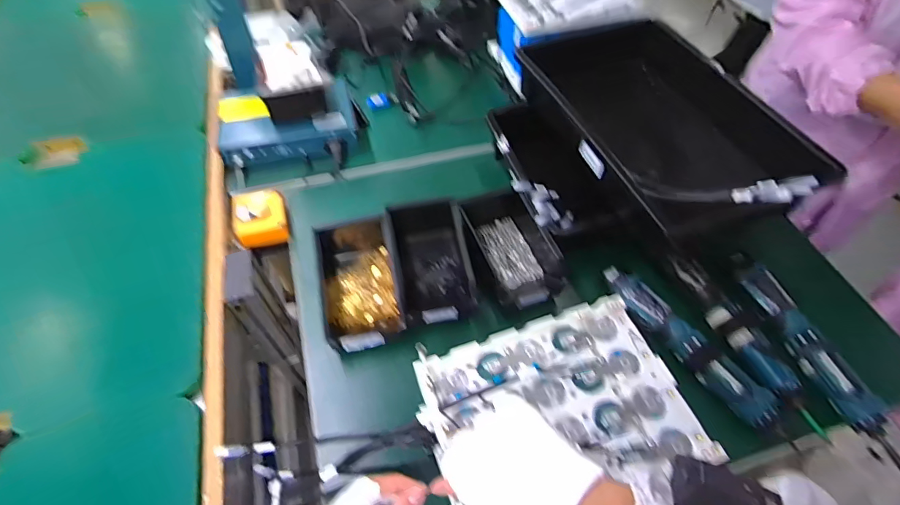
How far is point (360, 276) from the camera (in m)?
0.61
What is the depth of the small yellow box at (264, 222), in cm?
72.8
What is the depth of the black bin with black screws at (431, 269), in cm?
67.2
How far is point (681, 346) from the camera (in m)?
0.60
